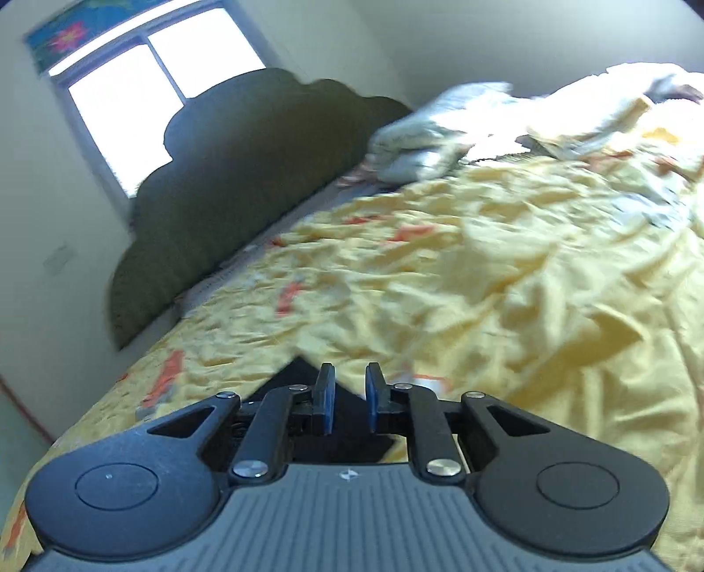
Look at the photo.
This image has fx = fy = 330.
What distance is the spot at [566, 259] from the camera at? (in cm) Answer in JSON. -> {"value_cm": 19.2}
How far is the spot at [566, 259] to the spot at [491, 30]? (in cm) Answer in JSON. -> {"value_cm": 176.8}
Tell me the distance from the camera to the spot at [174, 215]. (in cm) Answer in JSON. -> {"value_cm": 132.2}
